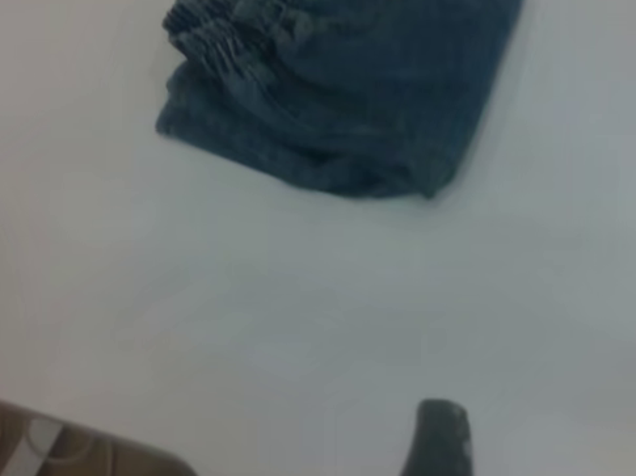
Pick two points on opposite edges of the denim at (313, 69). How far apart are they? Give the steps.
Actual size ≈ 24.1 cm
Edges: (182, 53), (488, 92)
Apparent size = √((488 − 182)² + (92 − 53)²) = 308 px
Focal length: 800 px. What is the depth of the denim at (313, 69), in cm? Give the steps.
Distance from the camera = focal length × actual size / apparent size = 800 × 24.1 / 308 = 62.6 cm
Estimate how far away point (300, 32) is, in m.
0.652
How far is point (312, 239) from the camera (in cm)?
58.7
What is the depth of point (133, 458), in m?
0.514
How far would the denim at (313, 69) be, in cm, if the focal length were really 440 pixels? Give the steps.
Distance from the camera = focal length × actual size / apparent size = 440 × 24.1 / 308 = 34.4 cm
